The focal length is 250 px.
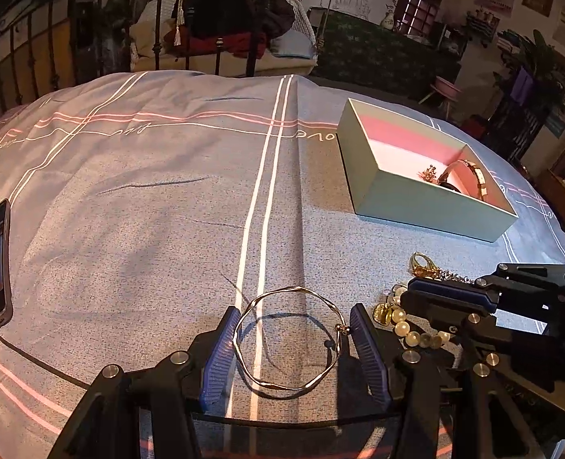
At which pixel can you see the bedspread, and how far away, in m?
(142, 216), 0.174 m

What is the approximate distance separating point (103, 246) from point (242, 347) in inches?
4.91

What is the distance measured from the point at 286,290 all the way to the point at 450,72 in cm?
345.6

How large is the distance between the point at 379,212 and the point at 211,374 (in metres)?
0.18

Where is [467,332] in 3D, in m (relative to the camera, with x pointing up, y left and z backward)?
(-0.050, -0.092, -0.091)

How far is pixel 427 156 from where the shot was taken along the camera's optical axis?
1.008 feet

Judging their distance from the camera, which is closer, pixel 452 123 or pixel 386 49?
pixel 386 49

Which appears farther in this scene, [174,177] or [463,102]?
[463,102]

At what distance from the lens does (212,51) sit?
107.2 centimetres

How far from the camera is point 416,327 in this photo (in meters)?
0.14

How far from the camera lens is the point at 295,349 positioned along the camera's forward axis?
125 mm

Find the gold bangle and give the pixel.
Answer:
[288, 338]

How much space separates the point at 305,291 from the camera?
0.15m

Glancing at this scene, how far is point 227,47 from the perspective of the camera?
43.10 inches

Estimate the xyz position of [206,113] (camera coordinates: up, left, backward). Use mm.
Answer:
(159, 104, -304)

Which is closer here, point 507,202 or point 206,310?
point 206,310

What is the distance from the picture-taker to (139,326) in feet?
0.39

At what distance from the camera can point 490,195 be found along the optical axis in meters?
0.23

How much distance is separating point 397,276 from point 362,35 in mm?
2590
